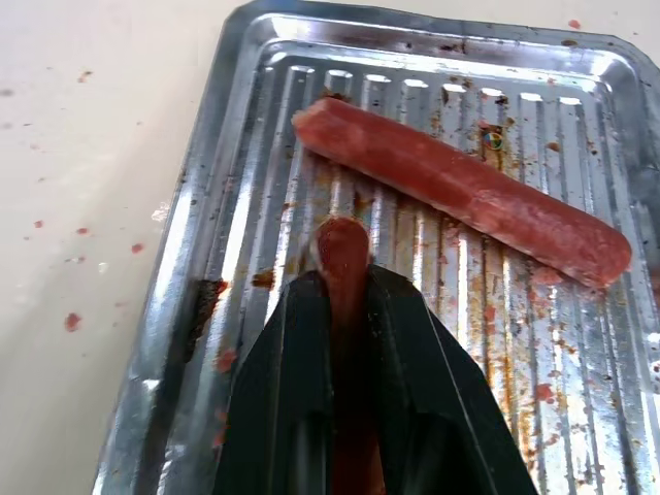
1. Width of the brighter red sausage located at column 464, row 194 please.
around 1.8 centimeters
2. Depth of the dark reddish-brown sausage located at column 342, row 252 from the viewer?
around 9.7 centimeters
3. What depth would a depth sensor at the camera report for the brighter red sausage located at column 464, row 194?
around 11.5 centimeters
